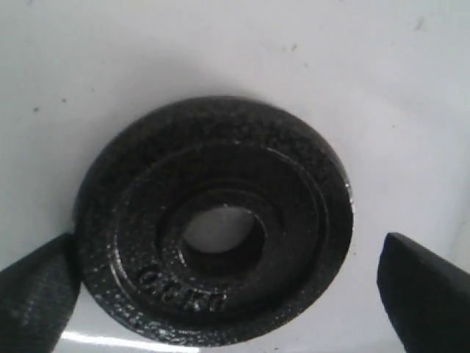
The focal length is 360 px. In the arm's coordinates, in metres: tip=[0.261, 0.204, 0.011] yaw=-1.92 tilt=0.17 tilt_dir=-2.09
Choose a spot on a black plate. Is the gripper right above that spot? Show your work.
Black plate: at (242, 162)
Where the gripper would land: (225, 233)
Offset right in the picture ≈ 0.004 m
Offset up in the picture ≈ 0.031 m
Picture right, in the arm's axes = (cos(yaw), sin(yaw)) = (cos(-1.92), sin(-1.92)) = (-0.342, -0.940)
Picture up, in the arm's axes = (-sin(yaw), cos(yaw)) = (0.940, -0.342)
Move = offset right * picture right + offset up * picture up = 0.004 * (-0.342, -0.940) + 0.031 * (0.940, -0.342) = (0.028, -0.014) m
Target = tip + move = (0.261, 0.204) + (0.028, -0.014) = (0.289, 0.190) m
Distance to move = sqrt(0.028^2 + (-0.014)^2) = 0.031 m
Lined up (within 0.02 m)? 0.031 >= 0.02, so no
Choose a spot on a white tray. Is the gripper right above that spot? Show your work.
White tray: at (219, 45)
Where the gripper would land: (225, 233)
Offset right in the picture ≈ -0.002 m
Offset up in the picture ≈ 0.065 m
Picture right, in the arm's axes = (cos(yaw), sin(yaw)) = (cos(-1.92), sin(-1.92)) = (-0.342, -0.940)
Picture up, in the arm's axes = (-sin(yaw), cos(yaw)) = (0.940, -0.342)
Move = offset right * picture right + offset up * picture up = -0.002 * (-0.342, -0.940) + 0.065 * (0.940, -0.342) = (0.062, -0.020) m
Target = tip + move = (0.261, 0.204) + (0.062, -0.020) = (0.323, 0.184) m
Distance to move = sqrt(0.062^2 + (-0.020)^2) = 0.065 m
Lined up (within 0.02 m)? 0.065 >= 0.02, so no
